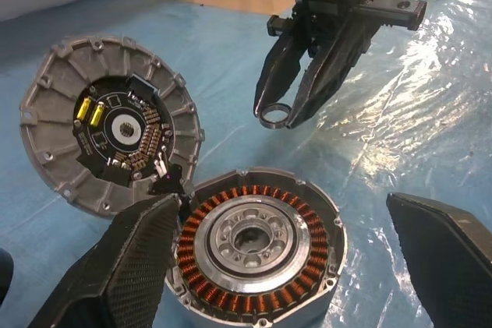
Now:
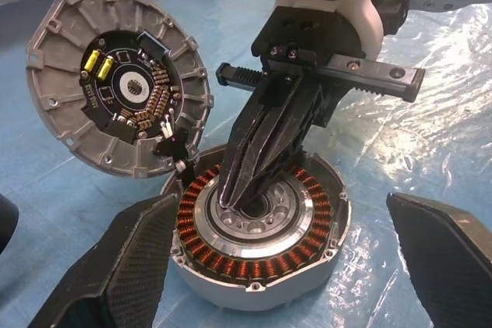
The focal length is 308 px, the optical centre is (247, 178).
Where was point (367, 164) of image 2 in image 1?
[355, 184]
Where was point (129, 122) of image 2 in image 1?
[123, 165]
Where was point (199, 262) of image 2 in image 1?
[204, 301]
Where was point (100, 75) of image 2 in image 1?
[92, 122]
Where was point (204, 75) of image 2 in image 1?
[194, 110]
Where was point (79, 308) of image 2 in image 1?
on the gripper
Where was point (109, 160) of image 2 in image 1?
[107, 206]
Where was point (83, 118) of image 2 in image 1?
[78, 167]
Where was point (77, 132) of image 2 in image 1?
[74, 181]
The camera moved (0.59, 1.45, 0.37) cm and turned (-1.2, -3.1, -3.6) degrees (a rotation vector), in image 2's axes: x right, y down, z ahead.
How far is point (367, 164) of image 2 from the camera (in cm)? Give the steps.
Match in image 1: (355, 184)
Lens distortion: small
Without the rotation = (355, 184) rotated by (1.2, 3.1, 3.6) degrees = (374, 185)
Disparity in y = 185 - 164 = 21 px
Pixels from centre = 185 - 178 = 7 px
Depth = (focal length * move down - pixels from centre * move ahead) / disparity = (308 * 1.45 - 7 * 0.37) / 21 = (446.6 - 2.59) / 21 = 444.01 / 21 = 21.1 cm
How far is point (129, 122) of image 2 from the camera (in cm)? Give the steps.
Match in image 1: (123, 165)
Lens distortion: small
Without the rotation = (123, 165) rotated by (1.2, 3.1, 3.6) degrees = (143, 152)
Disparity in y = 152 - 122 = 30 px
Pixels from centre = 152 - 178 = -26 px
Depth = (focal length * move down - pixels from centre * move ahead) / disparity = (308 * 1.45 - (-26) * 0.37) / 30 = (446.6 - (-9.62)) / 30 = 456.22 / 30 = 15.2 cm
